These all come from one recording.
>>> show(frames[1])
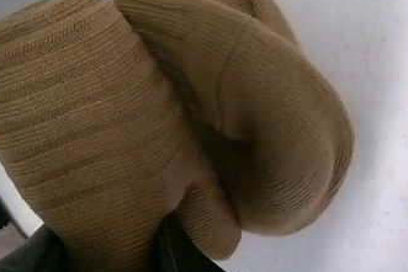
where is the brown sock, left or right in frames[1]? Left
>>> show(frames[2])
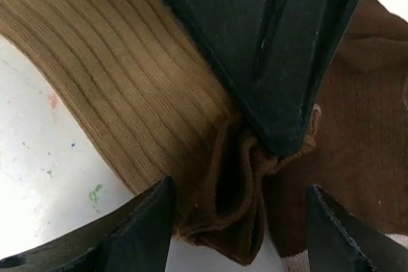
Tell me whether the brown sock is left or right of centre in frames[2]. Right
